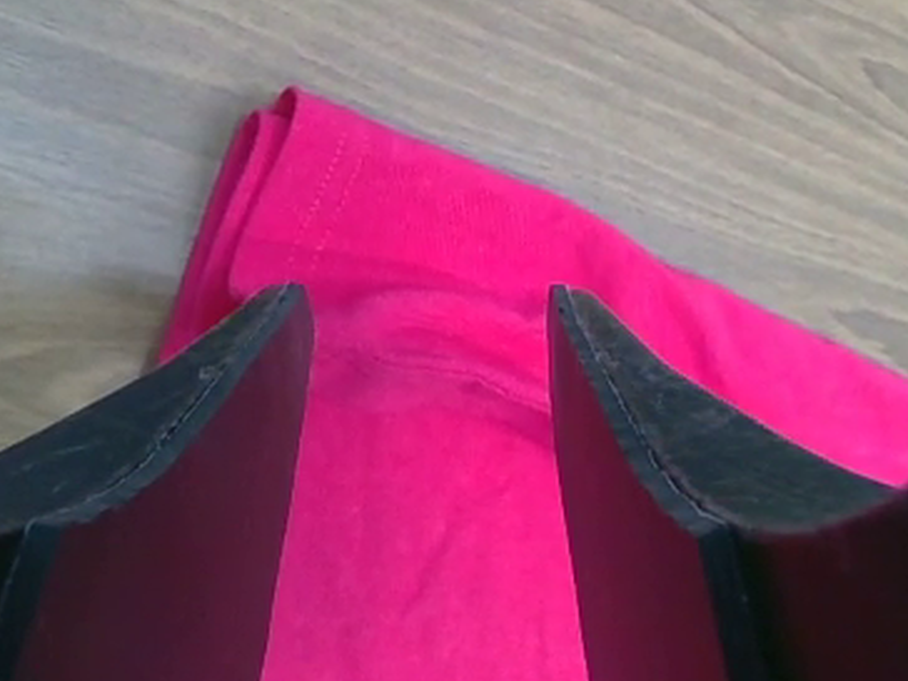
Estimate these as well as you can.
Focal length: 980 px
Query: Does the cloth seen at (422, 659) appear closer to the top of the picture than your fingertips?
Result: no
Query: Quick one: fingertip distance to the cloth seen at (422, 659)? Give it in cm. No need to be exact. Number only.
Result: 15
